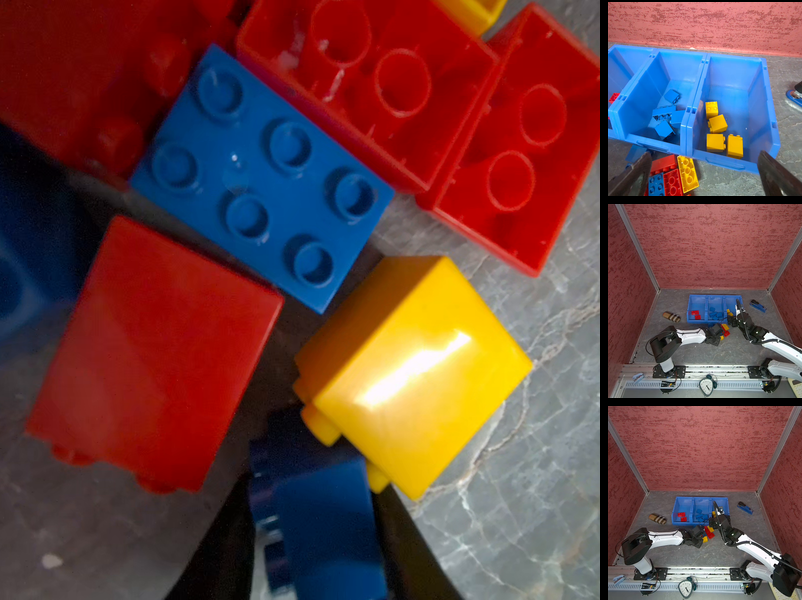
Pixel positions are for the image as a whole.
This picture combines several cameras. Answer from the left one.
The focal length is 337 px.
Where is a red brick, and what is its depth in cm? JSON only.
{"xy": [152, 353], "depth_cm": 5.9}
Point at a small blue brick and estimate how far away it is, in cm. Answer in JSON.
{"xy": [329, 540], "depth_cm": 7.0}
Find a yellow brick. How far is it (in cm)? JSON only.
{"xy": [412, 375], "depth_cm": 6.9}
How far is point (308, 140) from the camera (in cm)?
6.9
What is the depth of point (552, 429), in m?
0.114
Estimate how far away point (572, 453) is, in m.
0.117
